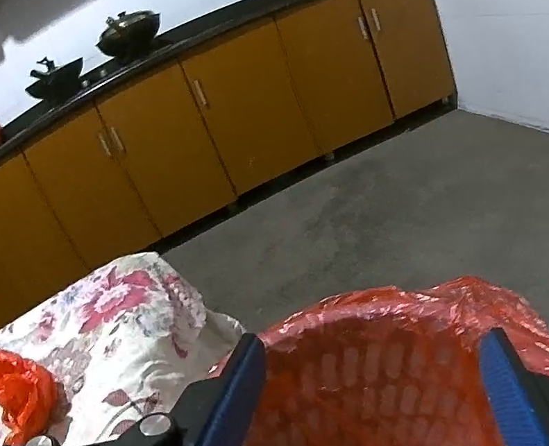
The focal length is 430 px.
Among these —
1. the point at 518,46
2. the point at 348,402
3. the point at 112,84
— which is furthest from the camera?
the point at 112,84

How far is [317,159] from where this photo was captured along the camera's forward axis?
195.1 centimetres

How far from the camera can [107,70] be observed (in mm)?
1741

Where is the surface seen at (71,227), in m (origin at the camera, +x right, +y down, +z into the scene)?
(-0.889, 0.014, 1.710)

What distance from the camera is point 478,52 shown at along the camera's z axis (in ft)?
5.281

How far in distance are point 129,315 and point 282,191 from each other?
1500mm

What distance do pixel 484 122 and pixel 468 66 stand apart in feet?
0.927

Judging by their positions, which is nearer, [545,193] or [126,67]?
[545,193]

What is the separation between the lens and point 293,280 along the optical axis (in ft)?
4.311

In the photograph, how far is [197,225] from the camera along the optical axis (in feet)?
6.343

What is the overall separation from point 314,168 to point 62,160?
1134 mm

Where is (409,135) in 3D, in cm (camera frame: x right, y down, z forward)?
(61.9, -41.4, 190.3)

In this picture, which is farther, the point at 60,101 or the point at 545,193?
the point at 60,101

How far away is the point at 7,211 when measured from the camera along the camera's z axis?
1.609 m

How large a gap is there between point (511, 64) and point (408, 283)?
3.502ft

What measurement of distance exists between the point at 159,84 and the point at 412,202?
1.080m

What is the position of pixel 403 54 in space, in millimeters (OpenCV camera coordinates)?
(561, -780, 1790)

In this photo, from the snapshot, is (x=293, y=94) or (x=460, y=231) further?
(x=293, y=94)

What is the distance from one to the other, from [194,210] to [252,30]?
786 millimetres

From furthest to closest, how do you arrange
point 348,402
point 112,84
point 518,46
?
point 112,84
point 518,46
point 348,402

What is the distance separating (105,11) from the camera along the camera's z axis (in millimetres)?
1912

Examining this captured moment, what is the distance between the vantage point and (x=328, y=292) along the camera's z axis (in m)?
1.196

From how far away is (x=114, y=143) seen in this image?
164.9 cm
